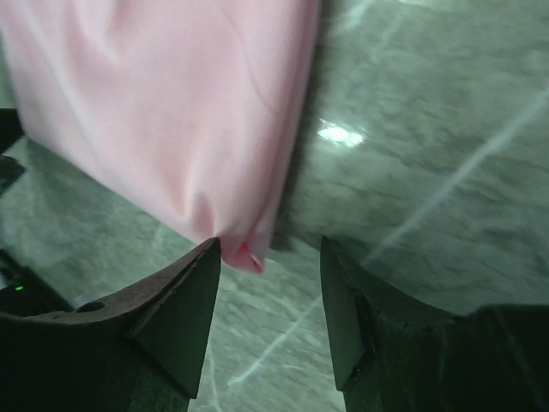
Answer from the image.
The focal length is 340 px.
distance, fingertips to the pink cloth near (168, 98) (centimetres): 7.8
